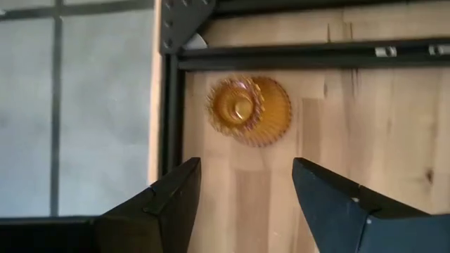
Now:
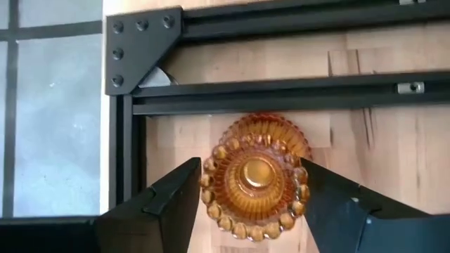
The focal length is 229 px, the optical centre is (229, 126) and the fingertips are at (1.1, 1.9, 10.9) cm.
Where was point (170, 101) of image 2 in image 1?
[205, 59]
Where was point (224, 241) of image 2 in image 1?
[238, 161]
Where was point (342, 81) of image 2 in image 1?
[335, 46]
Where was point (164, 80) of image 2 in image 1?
[202, 43]
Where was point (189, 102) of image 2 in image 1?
[219, 60]
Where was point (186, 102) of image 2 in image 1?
[217, 60]
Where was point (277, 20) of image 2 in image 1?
out of view
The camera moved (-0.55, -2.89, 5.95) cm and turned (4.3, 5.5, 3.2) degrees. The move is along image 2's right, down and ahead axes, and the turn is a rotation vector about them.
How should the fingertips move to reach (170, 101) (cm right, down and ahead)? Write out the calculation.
Same point in image 1: (205, 59)
Lens distortion: small
With the camera's turn undone = (205, 59) rotated by (-4.3, -5.5, -3.2) degrees = (180, 78)
Disparity in y = 78 − 101 = -23 px
Pixels from centre = 78 − 126 = -48 px
Depth = (focal length × move down − pixels from centre × move ahead) / disparity = (229 × (-2.89) − (-48) × 5.95) / (-23) = (-661.81 − (-285.6)) / (-23) = -376.21 / (-23) = 16.4 cm
Right of the camera = (x − centre x) × depth / focal length = (170 − 229) × 16.4 / 229 = -4.2 cm
Down from the camera = (y − centre y) × depth / focal length = (101 − 126) × 16.4 / 229 = -1.8 cm
From the fingertips = (right, down, depth) − fingertips = (-4.2, -1.8, 16.4) − (1.1, 1.9, 10.9) = (-5.3, -3.7, 5.5) cm
If I closed now, would that point be between the fingertips? no
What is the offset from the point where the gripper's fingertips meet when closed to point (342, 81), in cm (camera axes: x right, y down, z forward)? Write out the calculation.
Same point in image 1: (335, 46)
Lens distortion: small
With the camera's turn undone = (335, 46) rotated by (-4.3, -5.5, -3.2) degrees = (303, 63)
Disparity in x = 303 − 342 = -39 px
Pixels from centre = 303 − 229 = 74 px
Depth = (focal length × move right − pixels from centre × move ahead) / disparity = (229 × (-0.55) − 74 × 5.95) / (-39) = (-125.95 − 440.3) / (-39) = -566.25 / (-39) = 14.5 cm
Right of the camera = (x − centre x) × depth / focal length = (342 − 229) × 14.5 / 229 = 7.2 cm
Down from the camera = (y − centre y) × depth / focal length = (81 − 126) × 14.5 / 229 = -2.8 cm
From the fingertips = (right, down, depth) − fingertips = (7.2, -2.8, 14.5) − (1.1, 1.9, 10.9) = (6.1, -4.7, 3.6) cm
If I closed now, would that point be between the fingertips? no
